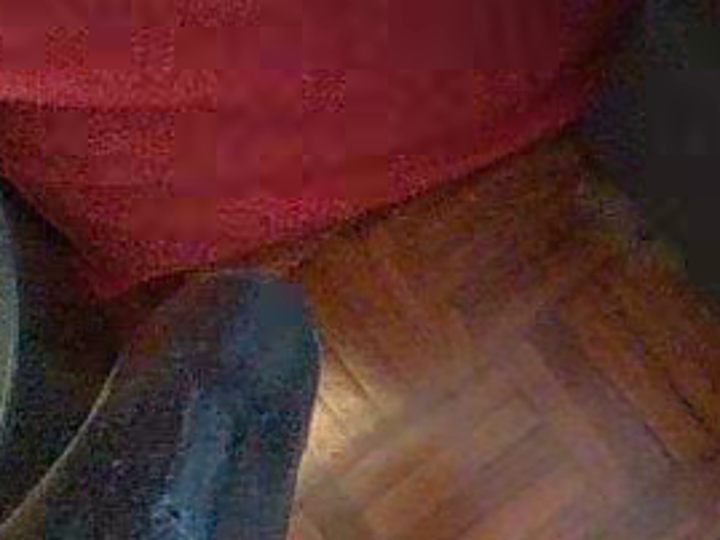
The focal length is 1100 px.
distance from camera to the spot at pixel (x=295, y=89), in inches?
19.6 inches.
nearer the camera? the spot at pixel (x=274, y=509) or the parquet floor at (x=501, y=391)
The spot at pixel (x=274, y=509).
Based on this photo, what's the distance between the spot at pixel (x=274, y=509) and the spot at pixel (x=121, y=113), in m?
0.406 metres.
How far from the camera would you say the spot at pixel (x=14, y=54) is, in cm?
41.3 centimetres.
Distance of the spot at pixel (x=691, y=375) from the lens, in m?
0.662 metres.
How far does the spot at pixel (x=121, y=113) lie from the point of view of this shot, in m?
0.470 metres.
